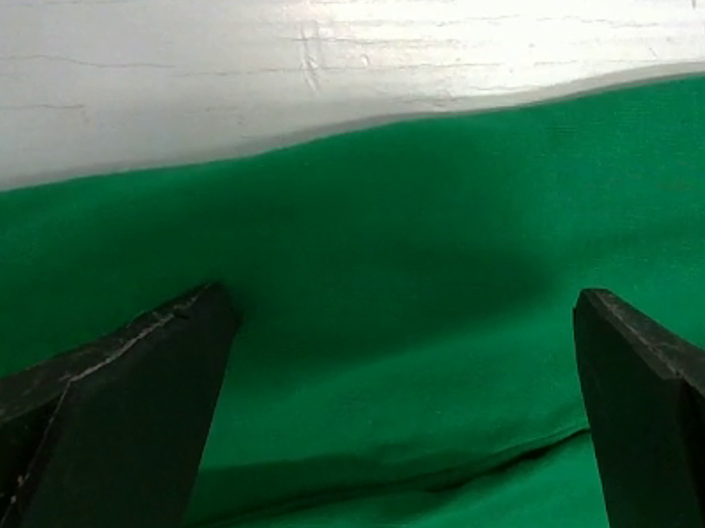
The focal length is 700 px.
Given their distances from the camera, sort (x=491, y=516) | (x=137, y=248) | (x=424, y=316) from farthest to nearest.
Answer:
1. (x=491, y=516)
2. (x=424, y=316)
3. (x=137, y=248)

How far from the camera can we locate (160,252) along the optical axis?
144 mm

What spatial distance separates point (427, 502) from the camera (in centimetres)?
18.0

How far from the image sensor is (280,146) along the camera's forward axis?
150 millimetres

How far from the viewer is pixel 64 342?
0.477 ft

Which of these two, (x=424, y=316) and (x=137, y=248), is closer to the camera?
(x=137, y=248)

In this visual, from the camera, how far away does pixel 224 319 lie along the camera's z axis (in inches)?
6.04

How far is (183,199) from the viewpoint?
142mm

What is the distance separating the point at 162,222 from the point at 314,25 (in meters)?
0.050

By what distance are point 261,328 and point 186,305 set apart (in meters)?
0.023

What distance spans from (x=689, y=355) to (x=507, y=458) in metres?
0.097

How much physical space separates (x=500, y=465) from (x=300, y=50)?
0.393 ft

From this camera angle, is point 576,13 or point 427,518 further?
point 427,518

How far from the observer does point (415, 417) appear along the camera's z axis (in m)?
0.174

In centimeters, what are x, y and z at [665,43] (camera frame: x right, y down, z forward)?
(7.4, -5.2, 15.6)

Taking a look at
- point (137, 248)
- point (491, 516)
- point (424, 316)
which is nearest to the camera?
point (137, 248)

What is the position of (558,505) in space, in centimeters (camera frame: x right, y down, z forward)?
(6.0, 7.0, 19.9)

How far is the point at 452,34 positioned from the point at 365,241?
4.9cm

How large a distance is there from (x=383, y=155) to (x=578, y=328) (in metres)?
0.056

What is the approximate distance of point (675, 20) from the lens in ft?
0.505

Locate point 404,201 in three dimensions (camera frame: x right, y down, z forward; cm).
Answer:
(1.2, -1.4, 15.3)

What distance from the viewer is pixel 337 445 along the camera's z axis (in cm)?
17.2

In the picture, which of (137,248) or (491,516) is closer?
(137,248)
